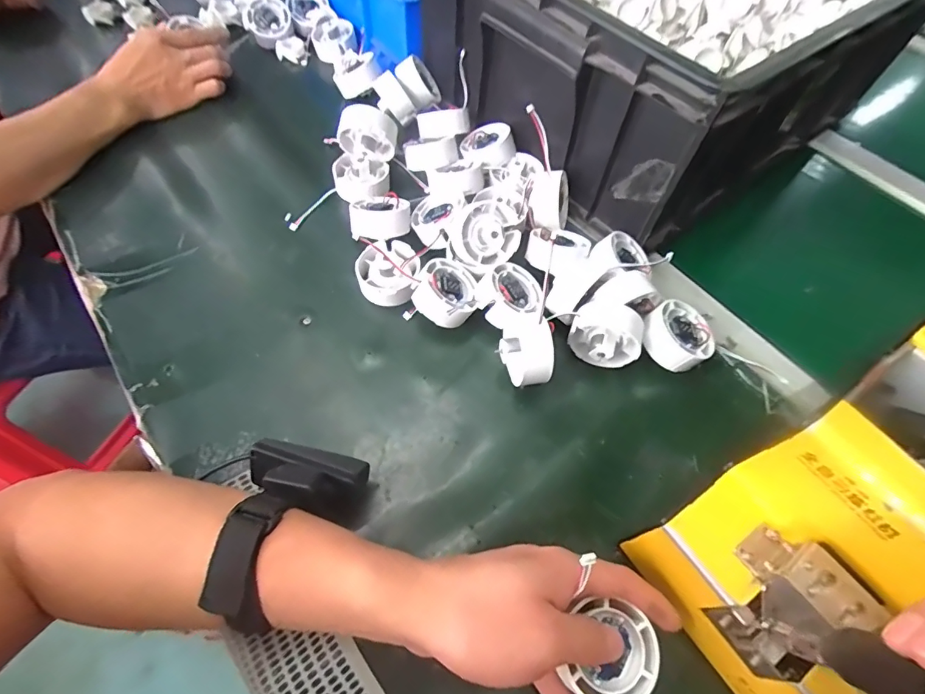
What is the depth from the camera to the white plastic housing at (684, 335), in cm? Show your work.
Opposite edges: (677, 299), (677, 372)
Actual size across the line of sight ≈ 5.9 cm
Apparent size = 372 − 299 = 73 px
Focal length ≈ 460 px
Distance from the camera = focal length × actual size ÷ apparent size = 460 × 5.9 ÷ 73 = 37.2 cm
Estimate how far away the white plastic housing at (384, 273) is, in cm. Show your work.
Opposite edges: (392, 240), (392, 307)
Actual size across the line of sight ≈ 5.8 cm
Apparent size = 307 − 240 = 67 px
Distance from the camera = focal length × actual size ÷ apparent size = 460 × 5.8 ÷ 67 = 39.8 cm
